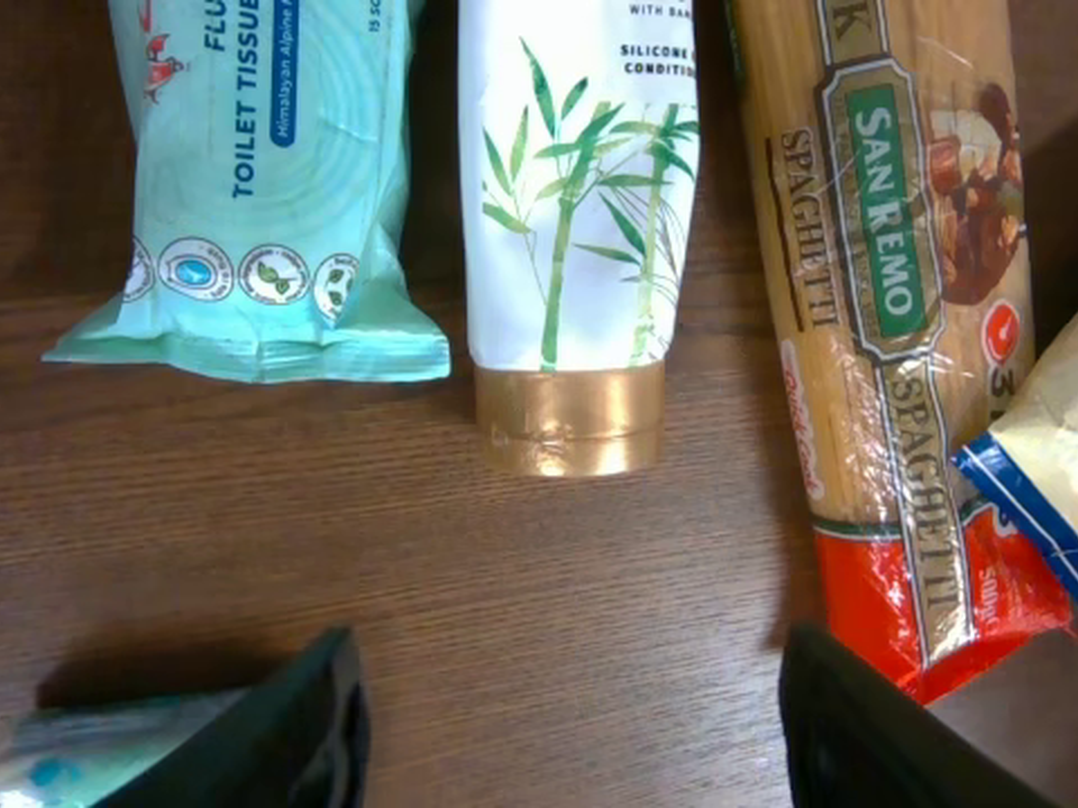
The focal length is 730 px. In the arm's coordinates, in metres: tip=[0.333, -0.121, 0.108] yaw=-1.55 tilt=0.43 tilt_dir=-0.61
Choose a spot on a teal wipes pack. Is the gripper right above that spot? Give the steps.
Teal wipes pack: at (263, 301)
Spot straight below the gripper: (463, 477)
Gap right in the image ≈ -0.047 m
Gap up in the image ≈ 0.048 m
Image right, in the arm's axes = (cos(yaw), sin(yaw)) = (cos(-1.55), sin(-1.55)) = (0.021, -1.000)
Image up, in the arm's axes = (-sin(yaw), cos(yaw)) = (1.000, 0.021)
Move = gap right * image right + gap up * image up = -0.047 * (0.021, -1.000) + 0.048 * (1.000, 0.021) = (0.047, 0.048) m
Goal = tip + move = (0.333, -0.121) + (0.047, 0.048) = (0.380, -0.073) m
Distance to move = sqrt(0.047^2 + 0.048^2) = 0.067 m
Lined up (within 0.02 m)? 0.067 >= 0.02, so no
